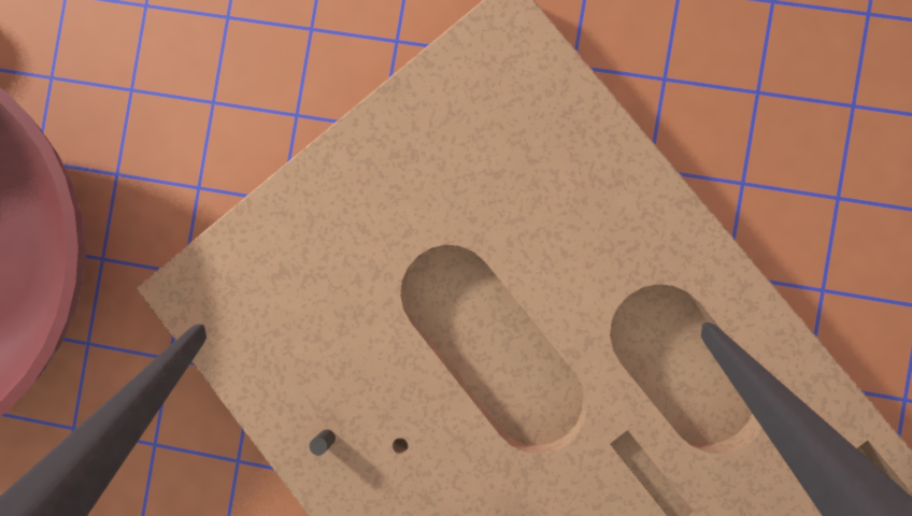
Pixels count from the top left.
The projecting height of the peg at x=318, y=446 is 0.3 inches.
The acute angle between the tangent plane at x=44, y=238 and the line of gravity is 90°.
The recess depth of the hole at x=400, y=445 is 0.3 inches.
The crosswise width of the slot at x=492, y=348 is 1.0 inches.
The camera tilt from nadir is 4°.
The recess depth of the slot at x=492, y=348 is 0.3 inches.
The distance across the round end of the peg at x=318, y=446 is 0.2 inches.
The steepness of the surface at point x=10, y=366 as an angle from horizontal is 44°.
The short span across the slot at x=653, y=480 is 0.2 inches.
